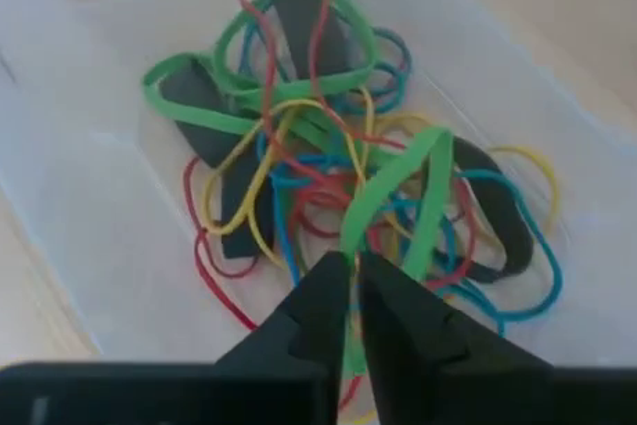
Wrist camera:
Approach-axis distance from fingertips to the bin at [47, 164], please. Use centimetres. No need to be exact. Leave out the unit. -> 11
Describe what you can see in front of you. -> A pale, translucent container holds a tangle of rubber bands in red, blue, yellow and green, along with some flat dark pieces. It sits on a light, wood-coloured surface. Dark gripper fingers reach in from the bottom of the view.
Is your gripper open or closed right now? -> Closed, or nearly so.
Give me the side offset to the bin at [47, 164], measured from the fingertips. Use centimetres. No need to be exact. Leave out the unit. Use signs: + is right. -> -14
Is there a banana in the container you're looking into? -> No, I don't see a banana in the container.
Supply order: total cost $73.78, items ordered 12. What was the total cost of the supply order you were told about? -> The total cost of the supply order was $73.78.
